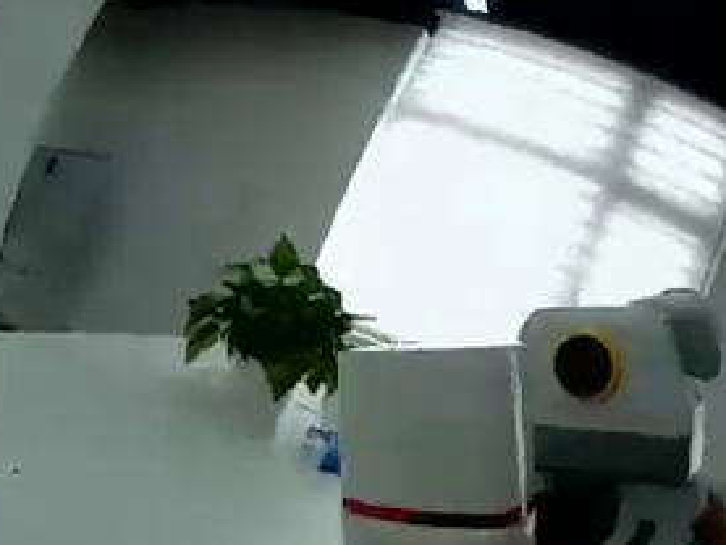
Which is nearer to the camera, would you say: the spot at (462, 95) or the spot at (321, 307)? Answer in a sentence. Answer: Of the spot at (462, 95) and the spot at (321, 307), nearest the camera position is the spot at (321, 307).
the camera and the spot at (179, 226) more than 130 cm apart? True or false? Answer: true
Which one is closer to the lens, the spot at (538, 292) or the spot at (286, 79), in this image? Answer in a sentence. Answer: Of the spot at (286, 79) and the spot at (538, 292), the one nearer the lens is the spot at (538, 292).
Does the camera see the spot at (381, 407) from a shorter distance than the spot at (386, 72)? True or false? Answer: true
